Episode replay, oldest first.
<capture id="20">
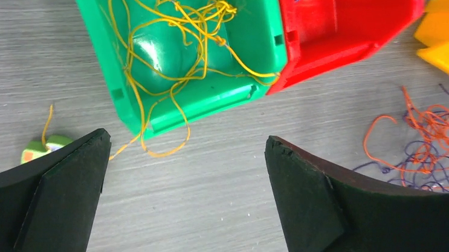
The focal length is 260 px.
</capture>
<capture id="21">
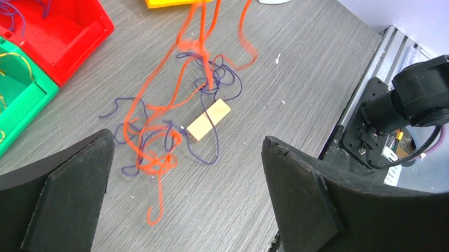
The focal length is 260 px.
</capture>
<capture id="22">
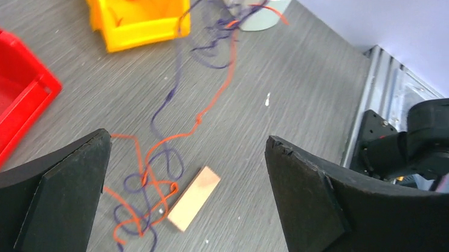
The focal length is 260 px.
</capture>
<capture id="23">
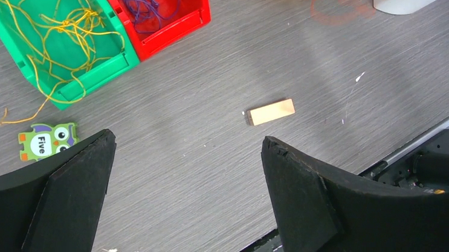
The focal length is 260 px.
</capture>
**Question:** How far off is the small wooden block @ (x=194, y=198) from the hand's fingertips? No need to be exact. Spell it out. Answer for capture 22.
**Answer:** Seventeen centimetres

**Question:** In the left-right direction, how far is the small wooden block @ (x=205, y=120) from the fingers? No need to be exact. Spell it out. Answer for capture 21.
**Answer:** Right: two centimetres

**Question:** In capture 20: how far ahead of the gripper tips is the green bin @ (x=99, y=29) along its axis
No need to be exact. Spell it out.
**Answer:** Five centimetres

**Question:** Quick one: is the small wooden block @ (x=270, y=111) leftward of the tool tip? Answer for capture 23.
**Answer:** Nope

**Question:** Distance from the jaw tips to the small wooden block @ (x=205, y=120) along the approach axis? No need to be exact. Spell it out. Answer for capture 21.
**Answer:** Fourteen centimetres

